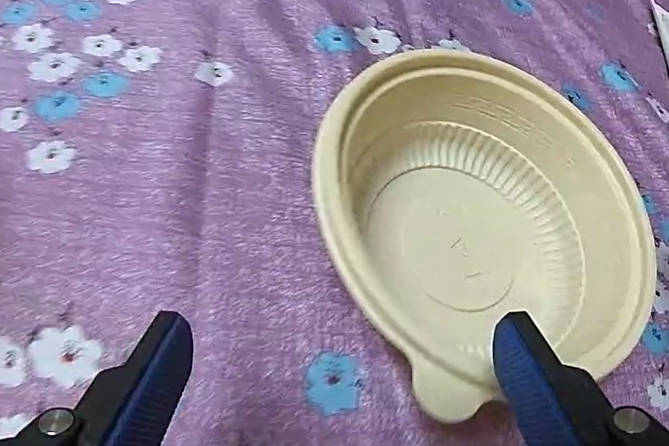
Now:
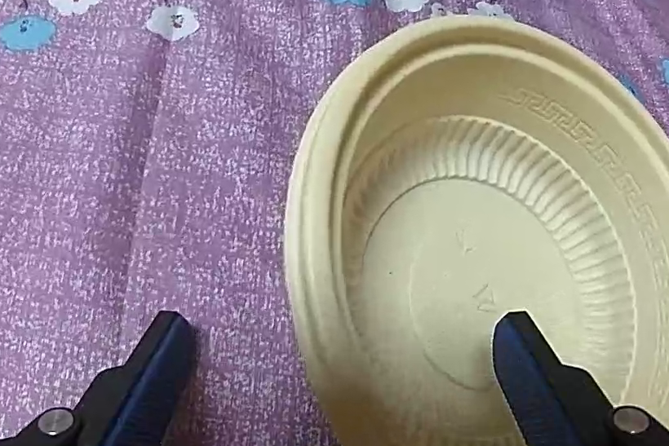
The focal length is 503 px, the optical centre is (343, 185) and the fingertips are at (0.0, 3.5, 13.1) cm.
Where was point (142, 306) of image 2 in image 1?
[213, 258]
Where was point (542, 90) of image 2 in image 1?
[484, 97]
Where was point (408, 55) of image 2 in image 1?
[379, 79]
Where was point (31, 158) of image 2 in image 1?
[124, 168]
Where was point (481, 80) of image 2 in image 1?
[442, 93]
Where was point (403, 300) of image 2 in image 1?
[400, 251]
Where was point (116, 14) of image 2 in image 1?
[171, 69]
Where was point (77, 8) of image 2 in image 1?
[141, 66]
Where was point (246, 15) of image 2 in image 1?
[266, 65]
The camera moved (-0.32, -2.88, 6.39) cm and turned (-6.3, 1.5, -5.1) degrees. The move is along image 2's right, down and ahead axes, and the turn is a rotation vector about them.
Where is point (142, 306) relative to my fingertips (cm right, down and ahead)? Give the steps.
Match in image 1: (213, 258)
Lens distortion: large, but it has little effect on this depth
Corrected for the turn = (213, 258) rotated by (6.3, -1.5, 5.1) degrees = (197, 190)
Parallax in y = 190 − 306 = -116 px
Pixels from centre = 190 − 185 = 5 px
Depth = (focal length × move down − pixels from centre × move ahead) / parallax = (503 × (-2.88) − 5 × 6.39) / (-116) = (-1448.64 − 31.95) / (-116) = -1480.59 / (-116) = 12.8 cm
Right of the camera ≈ -5.6 cm
Down from the camera ≈ 3.3 cm
From the fingertips = (right, down, depth) − fingertips = (-5.6, 3.3, 12.8) − (0.0, 3.5, 13.1) = (-5.6, -0.2, -0.3) cm
Would closing now pinch that exact spot? no
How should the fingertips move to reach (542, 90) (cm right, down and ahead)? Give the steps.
Match in image 1: (484, 97)
Lens distortion: too large to triangulate
Depth ≈ 14.9 cm
Right of the camera ≈ 6.3 cm
Down from the camera ≈ -3.0 cm
From the fingertips = (right, down, depth) − fingertips = (6.3, -3.0, 14.9) − (0.0, 3.5, 13.1) = (6.3, -6.5, 1.8) cm
Would closing now pinch that exact spot? no
